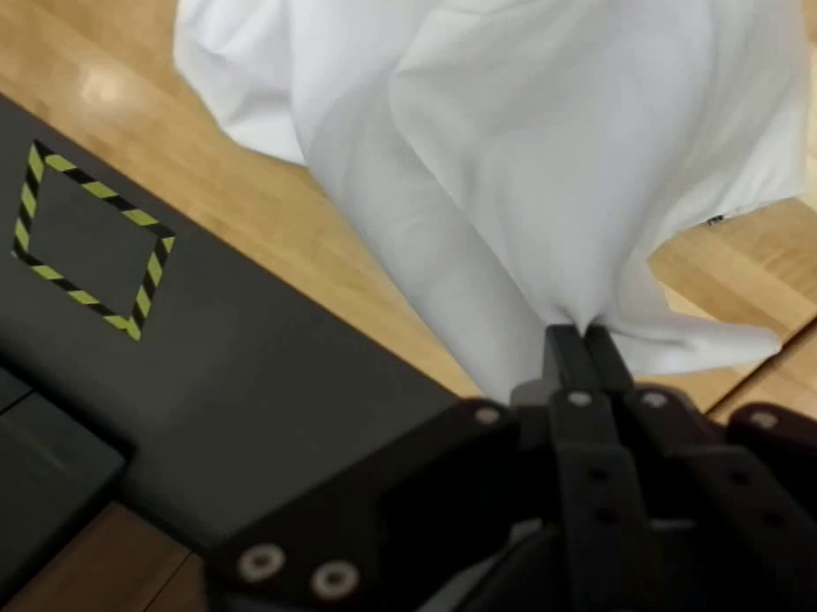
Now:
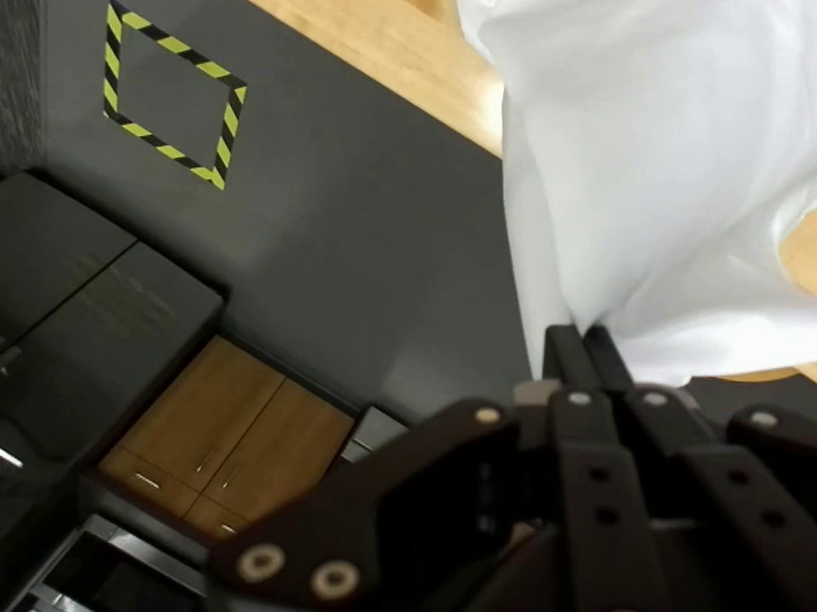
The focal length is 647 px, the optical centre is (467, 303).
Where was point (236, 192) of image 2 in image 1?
[152, 345]
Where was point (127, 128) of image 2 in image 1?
[37, 269]
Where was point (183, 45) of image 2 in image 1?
[110, 191]
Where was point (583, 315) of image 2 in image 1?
moved
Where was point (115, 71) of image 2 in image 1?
[30, 211]
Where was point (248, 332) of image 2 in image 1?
[151, 497]
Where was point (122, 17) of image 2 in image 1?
[45, 158]
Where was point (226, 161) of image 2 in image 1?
[145, 311]
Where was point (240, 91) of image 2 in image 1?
[168, 241]
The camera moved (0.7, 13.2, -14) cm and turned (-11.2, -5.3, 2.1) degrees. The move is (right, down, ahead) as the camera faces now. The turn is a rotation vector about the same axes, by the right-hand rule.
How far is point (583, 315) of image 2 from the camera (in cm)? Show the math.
In image 1: it moved, so can't triangulate
Depth by eye ≈ 16.6 cm
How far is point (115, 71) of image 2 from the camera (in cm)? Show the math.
In image 1: (30, 211)
Lens distortion: small
Corrected for the turn = (30, 211) rotated by (11.2, 5.3, -2.1) degrees = (90, 101)
Shift in y = 101 − 71 = 30 px
Pixels from centre = 101 − 303 = -202 px
Depth = (focal length × move down − pixels from centre × move ahead) ÷ shift = (647 × 13.2 − (-202) × (-14)) ÷ 30 = (8540.4 − 2828) ÷ 30 = 5712.4 ÷ 30 = 190.4 cm
